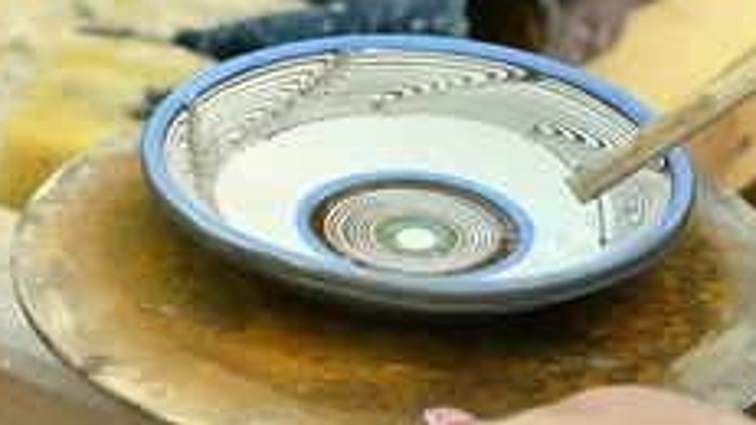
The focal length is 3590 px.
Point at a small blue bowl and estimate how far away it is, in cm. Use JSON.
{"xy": [410, 174], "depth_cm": 100.4}
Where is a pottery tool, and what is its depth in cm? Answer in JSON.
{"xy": [364, 364], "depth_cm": 92.1}
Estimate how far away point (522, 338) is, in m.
0.936
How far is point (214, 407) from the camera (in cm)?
89.5
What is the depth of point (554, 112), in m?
1.011
